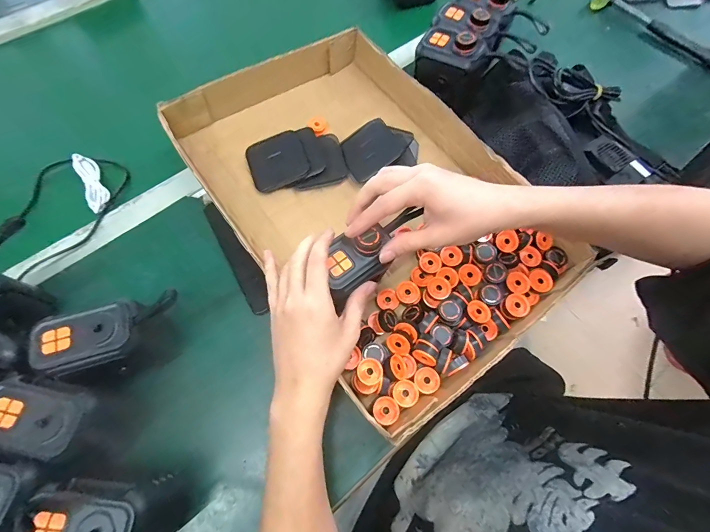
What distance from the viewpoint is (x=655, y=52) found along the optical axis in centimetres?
58.1

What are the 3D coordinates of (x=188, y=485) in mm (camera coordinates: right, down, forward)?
(-150, 198, 307)

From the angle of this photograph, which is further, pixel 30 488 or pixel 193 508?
pixel 193 508

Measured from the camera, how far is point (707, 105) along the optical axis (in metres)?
0.55

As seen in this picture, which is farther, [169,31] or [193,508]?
[169,31]

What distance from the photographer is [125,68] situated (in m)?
0.74

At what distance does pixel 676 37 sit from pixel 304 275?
74.9 cm

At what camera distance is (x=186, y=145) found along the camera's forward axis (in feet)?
1.49

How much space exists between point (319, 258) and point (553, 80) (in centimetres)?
39.0

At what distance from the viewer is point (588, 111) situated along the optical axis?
45.7cm

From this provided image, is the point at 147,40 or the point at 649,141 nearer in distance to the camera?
the point at 649,141

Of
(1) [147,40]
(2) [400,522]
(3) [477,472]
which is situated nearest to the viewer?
(3) [477,472]

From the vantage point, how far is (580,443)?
303 mm

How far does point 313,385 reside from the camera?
0.918 feet

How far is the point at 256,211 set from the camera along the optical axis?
16.90 inches

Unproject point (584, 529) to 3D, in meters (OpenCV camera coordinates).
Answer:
(0.156, 0.179, 0.232)

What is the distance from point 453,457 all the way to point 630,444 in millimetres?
195

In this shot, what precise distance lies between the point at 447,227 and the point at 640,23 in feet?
2.08

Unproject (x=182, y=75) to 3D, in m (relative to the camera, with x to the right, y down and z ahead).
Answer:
(-0.405, -0.446, 0.800)

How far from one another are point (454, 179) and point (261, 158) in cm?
27.1

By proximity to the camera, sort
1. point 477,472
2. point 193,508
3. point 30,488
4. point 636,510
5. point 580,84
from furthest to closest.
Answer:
point 580,84 > point 477,472 > point 193,508 > point 30,488 > point 636,510

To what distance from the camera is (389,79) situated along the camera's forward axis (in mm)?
494

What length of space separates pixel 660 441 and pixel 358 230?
278 mm
